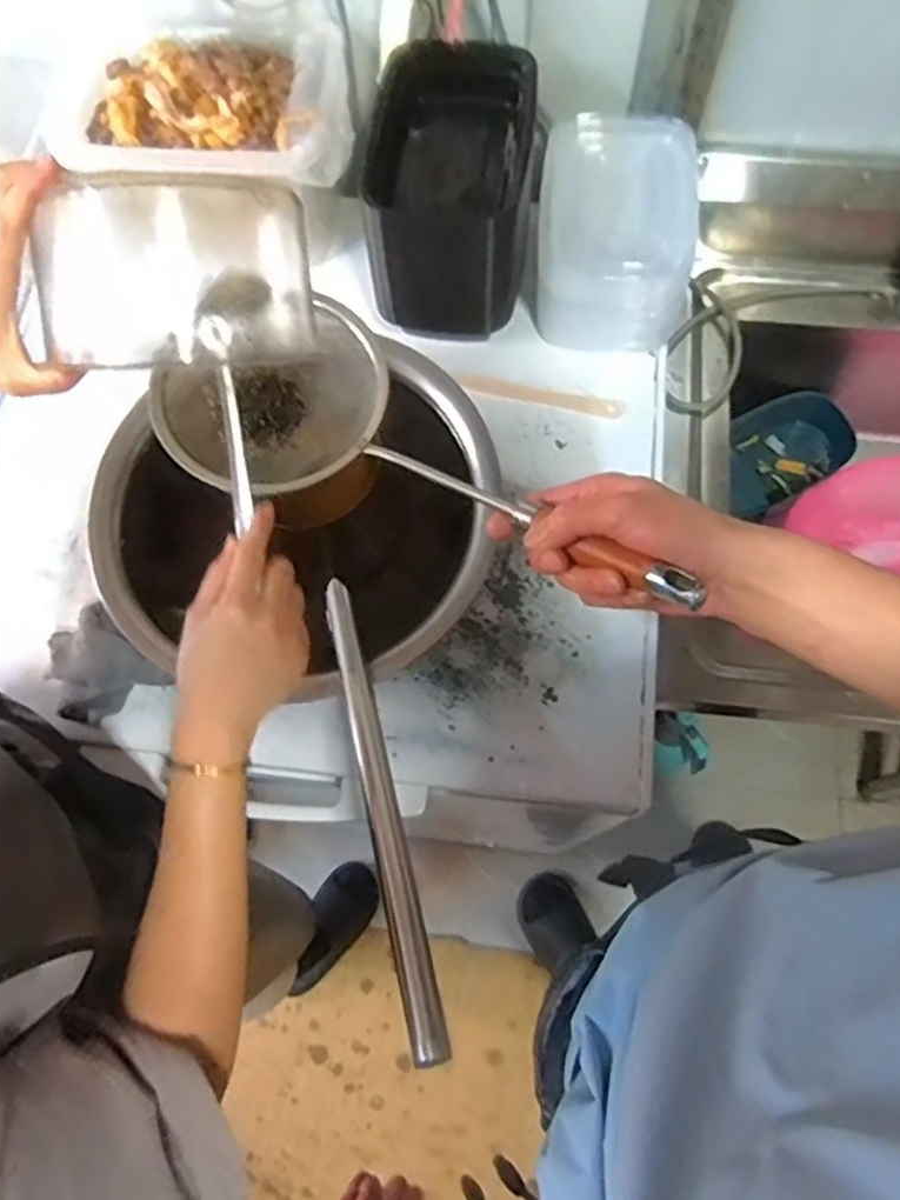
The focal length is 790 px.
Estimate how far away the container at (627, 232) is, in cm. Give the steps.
Edge pixels: (616, 115), (616, 351)
True size ≈ 23.6 cm
Apparent size = 351 - 115 = 236 px
Depth = focal length * true size / apparent size = 790 * 23.6 / 236 = 79.0 cm
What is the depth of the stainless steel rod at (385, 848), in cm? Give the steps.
Edge pixels: (339, 581), (434, 1066)
True size ≈ 33.1 cm
Apparent size = sqrt((434 - 339)^2 + (1066 - 581)^2) = 494 px
Depth = focal length * true size / apparent size = 790 * 33.1 / 494 = 52.9 cm
